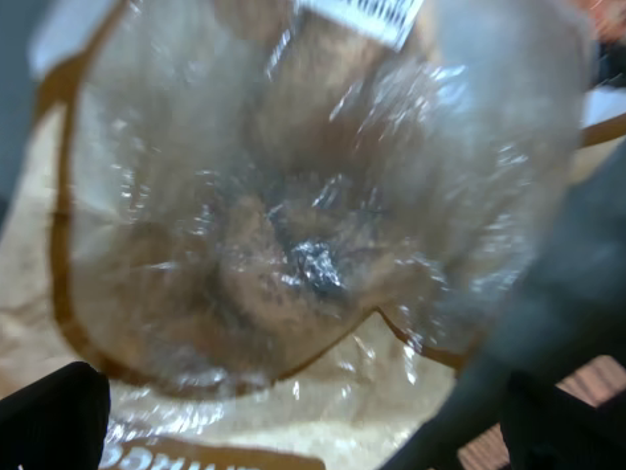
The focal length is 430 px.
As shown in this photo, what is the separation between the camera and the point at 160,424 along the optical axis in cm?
10.0

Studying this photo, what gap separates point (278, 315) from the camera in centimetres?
10.5

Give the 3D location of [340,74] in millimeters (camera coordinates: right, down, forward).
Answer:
(6, -37, 99)

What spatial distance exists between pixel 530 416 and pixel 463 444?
8.4cm

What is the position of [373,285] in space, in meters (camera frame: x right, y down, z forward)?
(0.015, 0.012, 0.104)

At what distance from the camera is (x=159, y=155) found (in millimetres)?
103

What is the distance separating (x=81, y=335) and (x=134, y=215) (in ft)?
0.103

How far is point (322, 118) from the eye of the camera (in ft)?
0.336

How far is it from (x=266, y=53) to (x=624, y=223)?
0.129 metres

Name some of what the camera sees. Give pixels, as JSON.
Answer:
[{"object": "barcode label", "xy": [372, 11]}]

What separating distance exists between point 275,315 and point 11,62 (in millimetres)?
105

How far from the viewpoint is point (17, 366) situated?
0.329 feet

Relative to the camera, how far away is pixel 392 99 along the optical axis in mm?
100

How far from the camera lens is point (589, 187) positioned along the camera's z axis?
0.141 metres

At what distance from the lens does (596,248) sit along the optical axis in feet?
0.486
